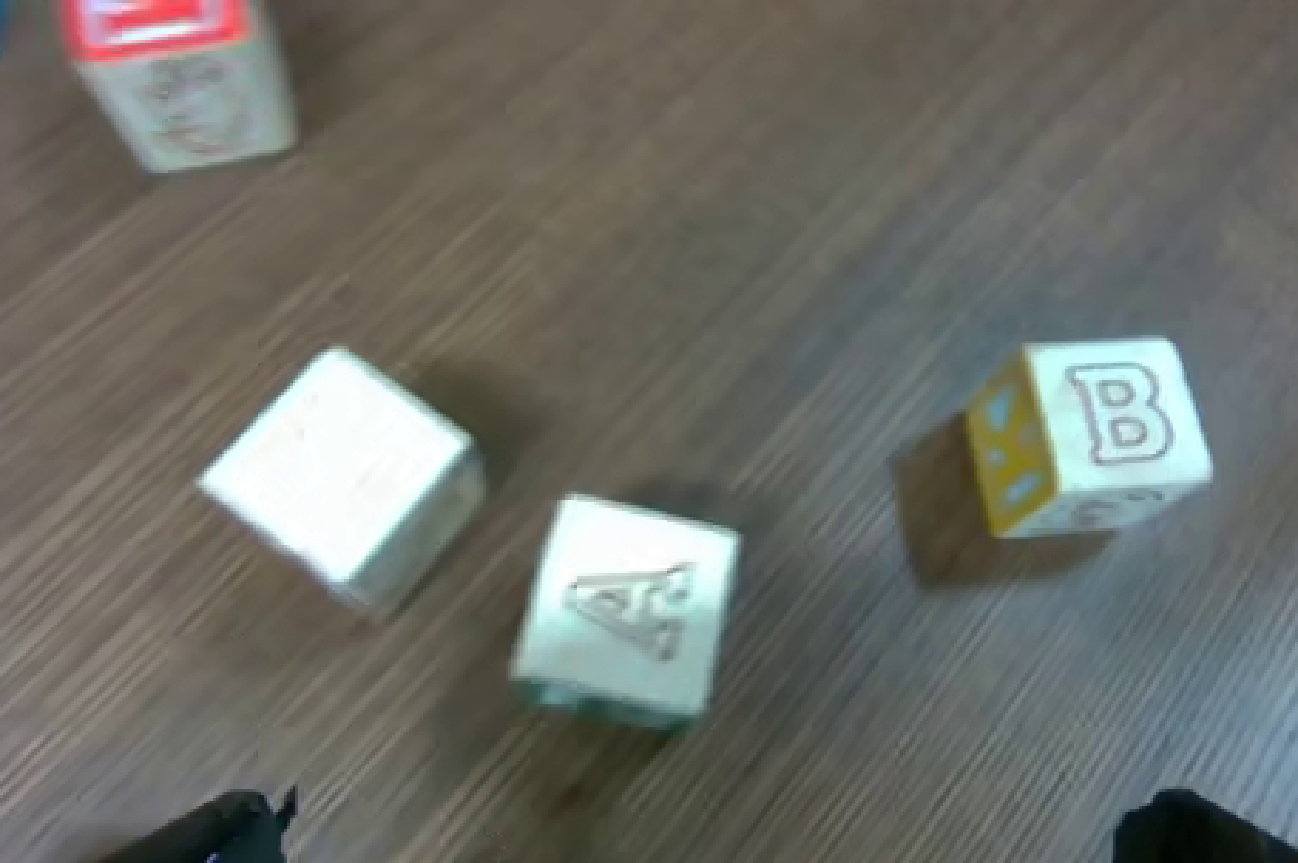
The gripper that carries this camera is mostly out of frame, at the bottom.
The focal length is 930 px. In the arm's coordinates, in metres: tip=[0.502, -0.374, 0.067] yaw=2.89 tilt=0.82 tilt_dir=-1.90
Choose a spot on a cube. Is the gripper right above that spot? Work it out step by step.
Cube: at (629, 603)
Where the gripper would land: (673, 844)
Offset right in the image ~ -0.009 m
Offset up in the image ~ 0.036 m
Image right, in the arm's axes = (cos(yaw), sin(yaw)) = (cos(2.89), sin(2.89)) = (-0.969, 0.249)
Image up, in the arm's axes = (-sin(yaw), cos(yaw)) = (-0.249, -0.969)
Move = offset right * image right + offset up * image up = -0.009 * (-0.969, 0.249) + 0.036 * (-0.249, -0.969) = (0.000, -0.037) m
Goal = tip + move = (0.502, -0.374) + (0.000, -0.037) = (0.502, -0.411) m
Length of the move = sqrt(0.000**2 + (-0.037)**2) = 0.037 m
Lined up (within 0.02 m)? 0.037 >= 0.02, so no
